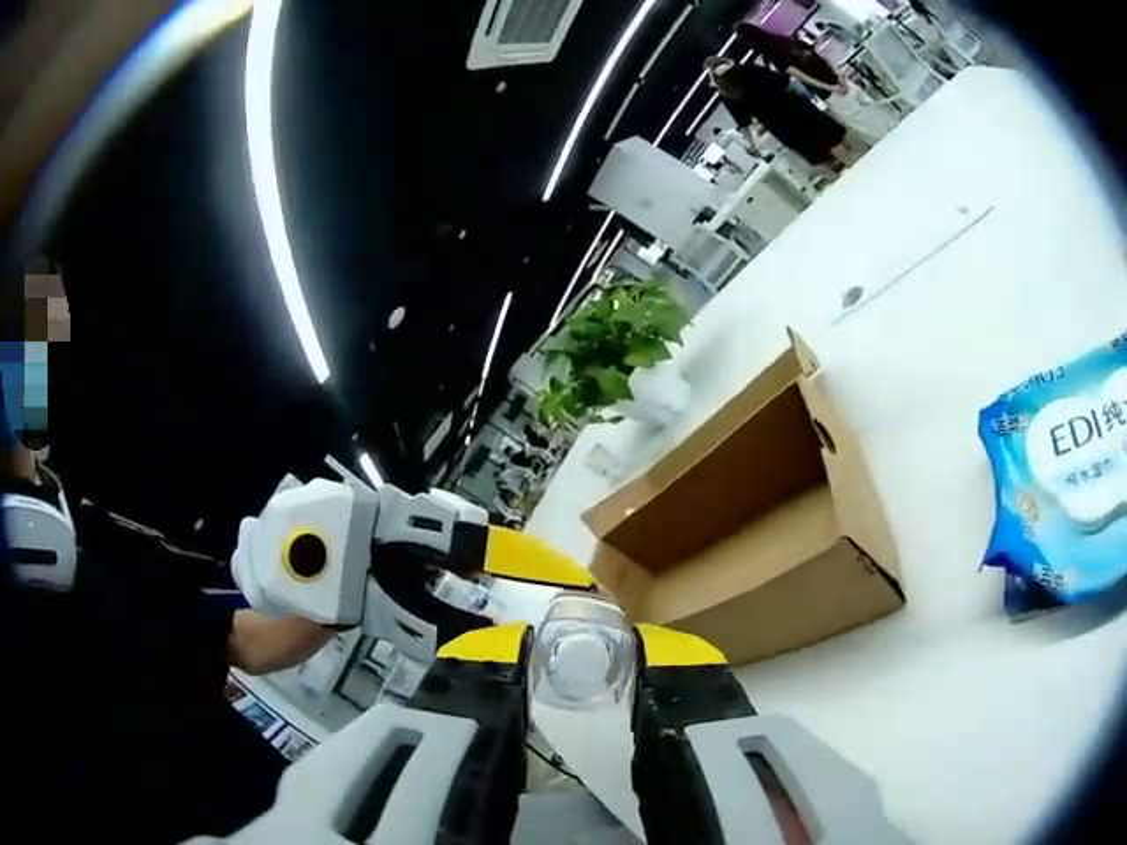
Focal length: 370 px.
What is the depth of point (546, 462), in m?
5.153
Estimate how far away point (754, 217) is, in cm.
231.7
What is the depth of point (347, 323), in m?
2.351
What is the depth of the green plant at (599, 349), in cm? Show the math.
Real span ≈ 15.7 cm
Edges: (565, 322), (630, 374)
Apparent span = sqrt((630 - 565)^2 + (374 - 322)^2) = 83 px
Distance from the camera = focal length * real span / apparent span = 370 * 15.7 / 83 = 70.0 cm
